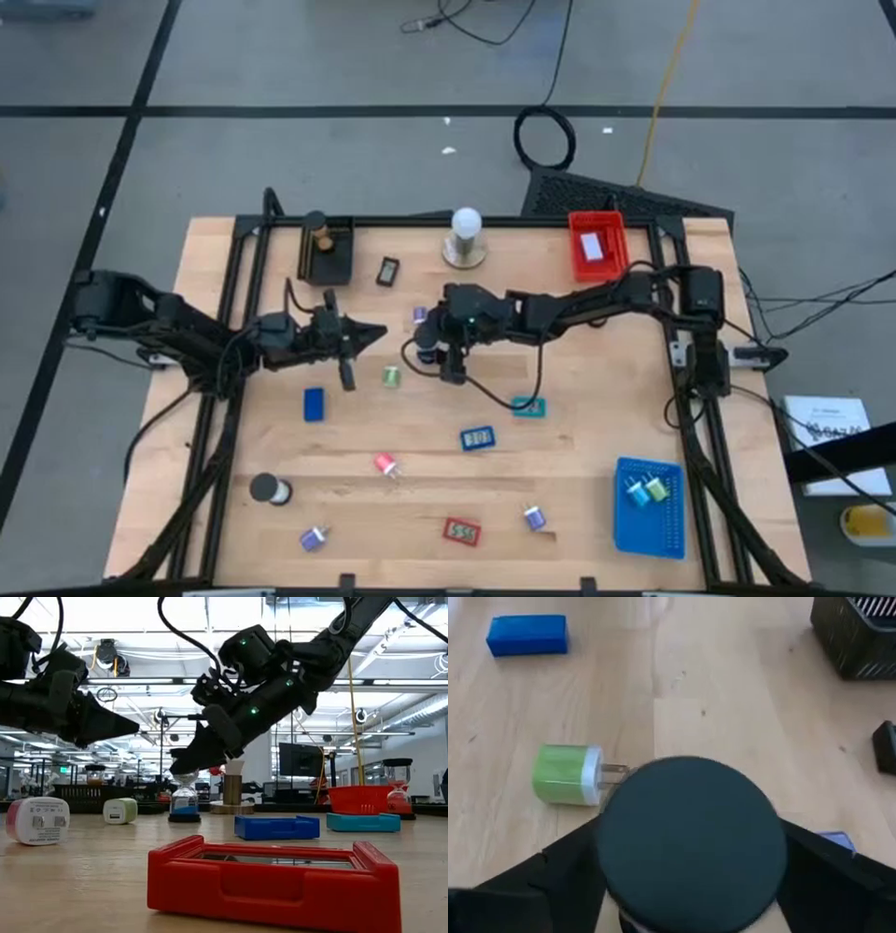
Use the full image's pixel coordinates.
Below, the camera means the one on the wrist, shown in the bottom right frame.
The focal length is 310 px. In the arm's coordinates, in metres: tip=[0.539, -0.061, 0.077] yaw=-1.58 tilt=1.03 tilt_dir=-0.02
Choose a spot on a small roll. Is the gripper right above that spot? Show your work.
Small roll: pixel (690, 840)
Going straight down, the gripper lands at: (684, 826)
Offset right in the picture: about -0.003 m
Offset up in the picture: about -0.020 m
Picture right, in the arm's axes = (cos(yaw), sin(yaw)) = (cos(-1.58), sin(-1.58)) = (-0.009, -1.000)
Picture up, in the arm's axes = (-sin(yaw), cos(yaw)) = (1.000, -0.009)
Move = offset right * picture right + offset up * picture up = -0.003 * (-0.009, -1.000) + (-0.020) * (1.000, -0.009) = (-0.020, 0.003) m
Target = tip + move = (0.539, -0.061) + (-0.020, 0.003) = (0.519, -0.058) m
Length of the move = sqrt((-0.020)^2 + 0.003^2) = 0.02022 m
Lined up (within 0.02 m)? 0.02022 >= 0.02, so no
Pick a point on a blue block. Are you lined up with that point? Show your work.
Blue block: pixel (528, 634)
Going straight down, the gripper lands at: (684, 826)
Offset right in the picture: about -0.113 m
Offset up in the picture: about 0.191 m
Picture right, in the arm's axes = (cos(yaw), sin(yaw)) = (cos(-1.58), sin(-1.58)) = (-0.009, -1.000)
Picture up, in the arm's axes = (-sin(yaw), cos(yaw)) = (1.000, -0.009)
Move = offset right * picture right + offset up * picture up = -0.113 * (-0.009, -1.000) + 0.191 * (1.000, -0.009) = (0.192, 0.111) m
Target = tip + move = (0.539, -0.061) + (0.192, 0.111) = (0.731, 0.050) m
Length of the move = sqrt(0.192^2 + 0.111^2) = 0.222 m
Lined up (within 0.02 m)? 0.222 >= 0.02, so no
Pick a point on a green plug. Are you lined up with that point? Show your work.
Green plug: pixel (568, 775)
Going straight down, the gripper lands at: (684, 826)
Offset right in the picture: about -0.056 m
Offset up in the picture: about 0.049 m
Picture right, in the arm's axes = (cos(yaw), sin(yaw)) = (cos(-1.58), sin(-1.58)) = (-0.009, -1.000)
Picture up, in the arm's axes = (-sin(yaw), cos(yaw)) = (1.000, -0.009)
Move = offset right * picture right + offset up * picture up = -0.056 * (-0.009, -1.000) + 0.049 * (1.000, -0.009) = (0.050, 0.056) m
Target = tip + move = (0.539, -0.061) + (0.050, 0.056) = (0.589, -0.005) m
Length of the move = sqrt(0.050^2 + 0.056^2) = 0.075 m
Lined up (within 0.02 m)? 0.075 >= 0.02, so no
